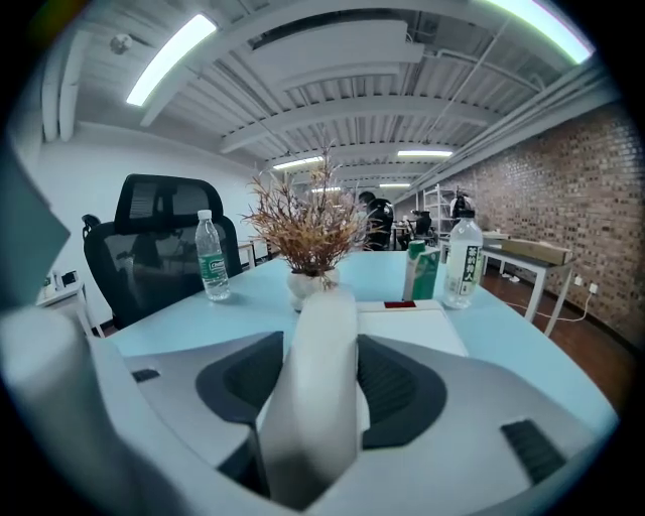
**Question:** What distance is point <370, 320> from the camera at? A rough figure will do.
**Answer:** Around 16 centimetres.

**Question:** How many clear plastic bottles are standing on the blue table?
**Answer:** There are two bottles on the table.

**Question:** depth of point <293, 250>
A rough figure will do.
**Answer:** It's 21 centimetres away.

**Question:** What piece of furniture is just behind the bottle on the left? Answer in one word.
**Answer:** Chair

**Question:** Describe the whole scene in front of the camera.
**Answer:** A light blue table stands in an office-like room, with a dried plant in a pale vase, bottles and a green and white box on it. A black mesh chair is on the left, and a brick wall runs along the right. Bright strip lights hang from the white ceiling, and gripper parts fill the foreground.

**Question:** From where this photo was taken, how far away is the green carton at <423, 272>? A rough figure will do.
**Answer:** Close to 24 centimetres.

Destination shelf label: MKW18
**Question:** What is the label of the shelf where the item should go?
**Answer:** Shelf MKW18

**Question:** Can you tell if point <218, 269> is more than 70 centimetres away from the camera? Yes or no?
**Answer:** No

